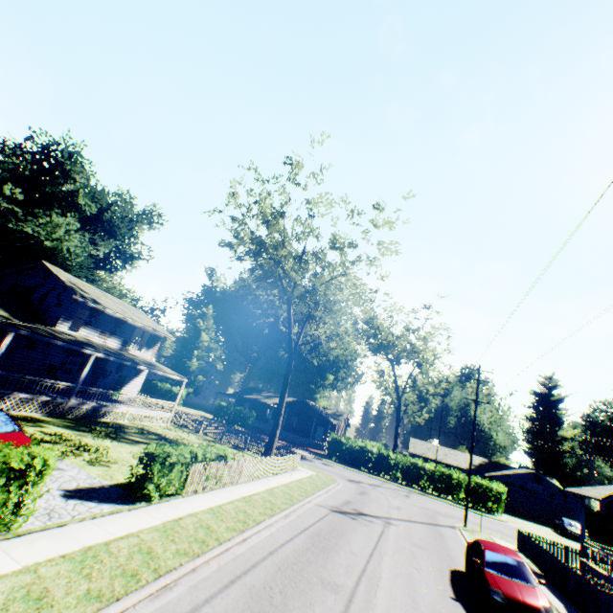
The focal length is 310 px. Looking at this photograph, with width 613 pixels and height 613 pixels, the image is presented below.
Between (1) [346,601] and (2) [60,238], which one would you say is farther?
(2) [60,238]

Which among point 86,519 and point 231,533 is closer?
point 86,519

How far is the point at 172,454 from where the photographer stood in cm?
1131

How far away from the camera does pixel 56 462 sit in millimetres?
7648

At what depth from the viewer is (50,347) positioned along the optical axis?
23.0m

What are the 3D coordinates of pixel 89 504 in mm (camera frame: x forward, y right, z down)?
(9555, -6763, 6166)

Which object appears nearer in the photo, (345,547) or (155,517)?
(155,517)

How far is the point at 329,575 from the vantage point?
9562 millimetres

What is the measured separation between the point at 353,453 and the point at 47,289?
36.6m

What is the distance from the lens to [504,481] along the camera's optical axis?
136 feet

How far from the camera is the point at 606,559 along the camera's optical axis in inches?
623

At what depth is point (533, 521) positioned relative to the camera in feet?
123

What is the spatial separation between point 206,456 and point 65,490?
4.92m

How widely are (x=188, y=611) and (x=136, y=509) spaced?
473 centimetres

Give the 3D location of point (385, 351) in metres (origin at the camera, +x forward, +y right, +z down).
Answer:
(50.72, 13.08, 7.37)

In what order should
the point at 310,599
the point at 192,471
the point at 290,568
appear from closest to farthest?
the point at 310,599
the point at 290,568
the point at 192,471

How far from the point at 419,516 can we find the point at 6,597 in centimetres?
2293

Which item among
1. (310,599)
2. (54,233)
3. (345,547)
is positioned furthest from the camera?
(54,233)

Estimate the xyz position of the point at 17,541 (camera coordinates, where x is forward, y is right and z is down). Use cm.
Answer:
(677, -638, 519)

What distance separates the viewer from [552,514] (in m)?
38.8

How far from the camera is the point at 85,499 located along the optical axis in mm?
9789

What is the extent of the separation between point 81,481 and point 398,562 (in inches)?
490

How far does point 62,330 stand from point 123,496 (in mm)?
17980
